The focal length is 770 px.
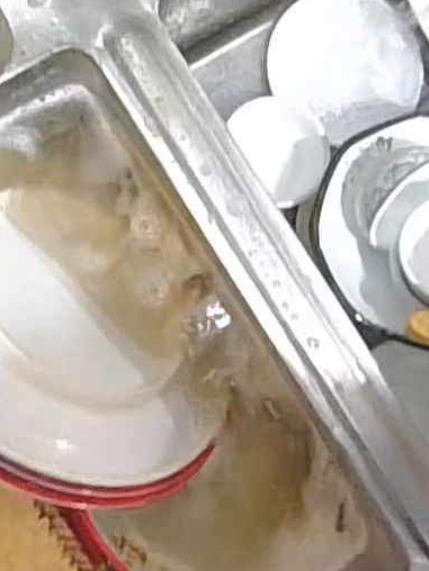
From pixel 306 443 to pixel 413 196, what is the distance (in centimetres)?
22.0

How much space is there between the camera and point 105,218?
56.4cm

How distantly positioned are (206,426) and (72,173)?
0.21 meters

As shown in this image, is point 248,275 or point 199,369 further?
point 199,369

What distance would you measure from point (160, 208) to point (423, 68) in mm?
317

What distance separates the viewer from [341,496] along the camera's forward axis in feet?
1.90

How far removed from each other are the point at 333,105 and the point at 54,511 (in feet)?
1.40

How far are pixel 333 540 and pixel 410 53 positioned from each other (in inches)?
17.39

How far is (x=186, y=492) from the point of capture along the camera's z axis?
1.852ft

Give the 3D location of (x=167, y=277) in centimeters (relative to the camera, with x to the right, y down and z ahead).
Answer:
(-3.5, -0.7, 56.3)

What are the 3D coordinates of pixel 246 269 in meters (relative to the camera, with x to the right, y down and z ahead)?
(0.020, -0.011, 0.491)

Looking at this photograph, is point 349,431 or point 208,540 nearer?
point 349,431

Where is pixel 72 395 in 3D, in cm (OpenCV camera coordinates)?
(-9.2, 7.1, 50.4)

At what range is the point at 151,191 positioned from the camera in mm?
565

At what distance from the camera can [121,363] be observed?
1.775 ft

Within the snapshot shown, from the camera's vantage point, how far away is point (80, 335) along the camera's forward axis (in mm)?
532

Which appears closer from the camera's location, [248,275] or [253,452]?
[248,275]

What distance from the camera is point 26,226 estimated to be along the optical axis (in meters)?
0.56

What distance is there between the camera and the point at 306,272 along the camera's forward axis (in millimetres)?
493

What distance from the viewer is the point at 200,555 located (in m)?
0.56

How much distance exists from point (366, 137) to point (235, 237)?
0.21 m
